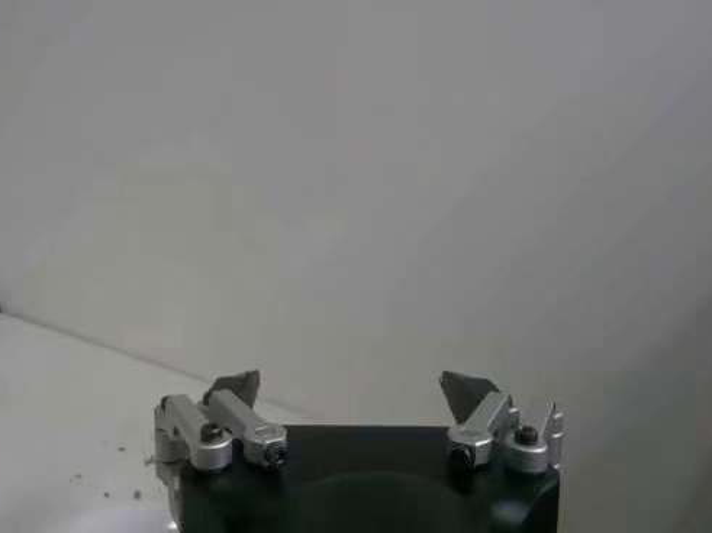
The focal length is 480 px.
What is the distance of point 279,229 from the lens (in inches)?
20.41

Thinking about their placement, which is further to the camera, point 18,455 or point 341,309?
point 341,309

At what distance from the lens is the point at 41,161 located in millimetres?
526

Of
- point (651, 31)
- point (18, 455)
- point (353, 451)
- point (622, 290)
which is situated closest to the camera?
point (353, 451)

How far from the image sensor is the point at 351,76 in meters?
0.482

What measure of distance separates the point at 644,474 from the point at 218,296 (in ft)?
1.678

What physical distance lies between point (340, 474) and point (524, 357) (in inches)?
16.93

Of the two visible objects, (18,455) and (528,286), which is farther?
(528,286)

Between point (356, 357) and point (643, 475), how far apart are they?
0.340m

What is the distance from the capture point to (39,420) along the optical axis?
397 mm

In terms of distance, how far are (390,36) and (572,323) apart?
34.5 centimetres

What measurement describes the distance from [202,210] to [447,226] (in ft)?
0.869

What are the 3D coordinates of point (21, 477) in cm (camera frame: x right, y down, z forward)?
(-24.6, 15.5, 33.5)

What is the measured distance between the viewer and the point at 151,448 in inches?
15.92

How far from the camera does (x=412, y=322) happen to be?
52.7 cm

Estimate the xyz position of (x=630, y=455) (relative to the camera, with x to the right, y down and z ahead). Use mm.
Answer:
(298, 207, 536)

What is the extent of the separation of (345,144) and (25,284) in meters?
0.419

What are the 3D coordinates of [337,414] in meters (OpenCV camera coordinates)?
(-0.023, 0.171, 0.551)

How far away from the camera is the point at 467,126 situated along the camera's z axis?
19.03 inches

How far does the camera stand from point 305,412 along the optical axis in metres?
0.545

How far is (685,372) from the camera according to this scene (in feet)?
1.688

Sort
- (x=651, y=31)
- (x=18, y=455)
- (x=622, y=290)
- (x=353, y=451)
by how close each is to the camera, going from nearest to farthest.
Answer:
(x=353, y=451) → (x=18, y=455) → (x=651, y=31) → (x=622, y=290)

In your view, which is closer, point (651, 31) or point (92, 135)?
point (651, 31)
